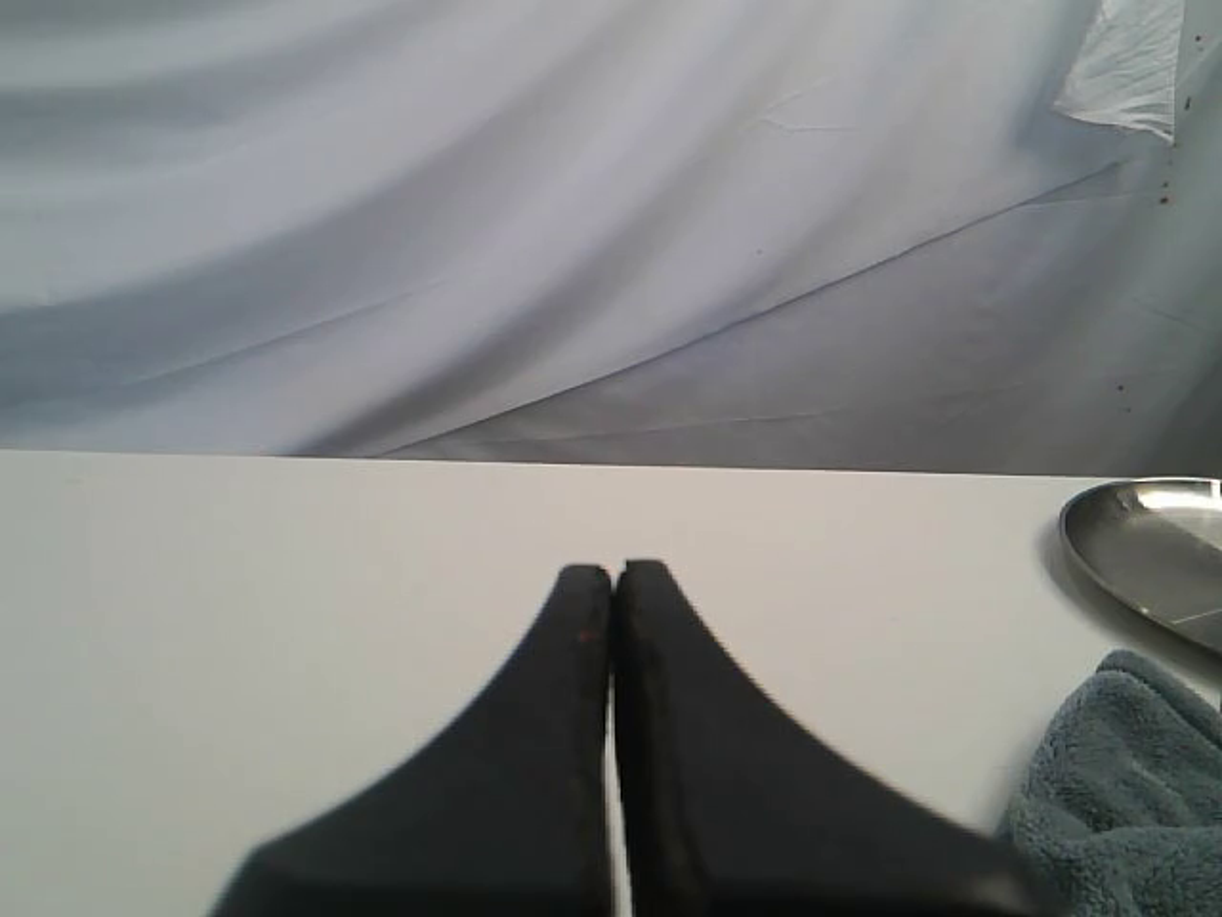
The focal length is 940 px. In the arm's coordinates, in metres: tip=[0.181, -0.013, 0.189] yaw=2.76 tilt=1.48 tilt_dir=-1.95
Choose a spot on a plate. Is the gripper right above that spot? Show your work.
Plate: at (1154, 554)
Spot straight below the gripper: below the image
Gap right in the image ≈ 0.251 m
Gap up in the image ≈ 0.269 m
Image right, in the arm's axes = (cos(yaw), sin(yaw)) = (cos(2.76), sin(2.76)) = (-0.928, 0.372)
Image up, in the arm's axes = (-sin(yaw), cos(yaw)) = (-0.372, -0.928)
Move = gap right × image right + gap up × image up = 0.251 × (-0.928, 0.372) + 0.269 × (-0.372, -0.928) = (-0.333, -0.156) m
Target = tip + move = (0.181, -0.013) + (-0.333, -0.156) = (-0.152, -0.169) m
Length of the move = √((-0.333)² + (-0.156)²) = 0.368 m
Lined up (within 0.02 m)? 0.368 ≥ 0.02, so no
